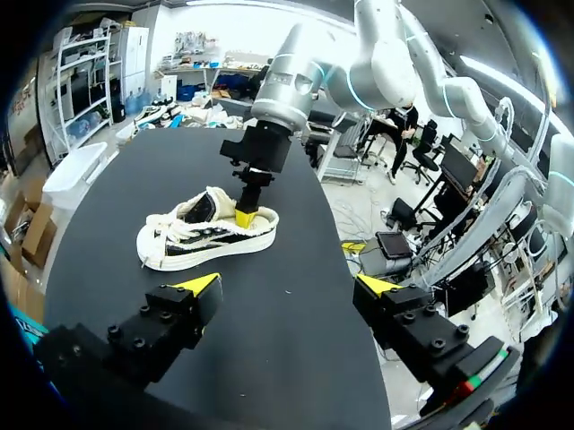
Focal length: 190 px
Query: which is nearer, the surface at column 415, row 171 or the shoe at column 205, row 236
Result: shoe at column 205, row 236
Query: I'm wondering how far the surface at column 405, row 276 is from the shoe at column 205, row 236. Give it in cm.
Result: 128.6
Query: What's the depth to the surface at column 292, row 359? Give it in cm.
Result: 21.7
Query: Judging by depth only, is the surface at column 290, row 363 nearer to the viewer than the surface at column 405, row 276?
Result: Yes.
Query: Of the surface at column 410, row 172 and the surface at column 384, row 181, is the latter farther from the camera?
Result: No.
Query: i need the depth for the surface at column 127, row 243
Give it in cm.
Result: 26.5
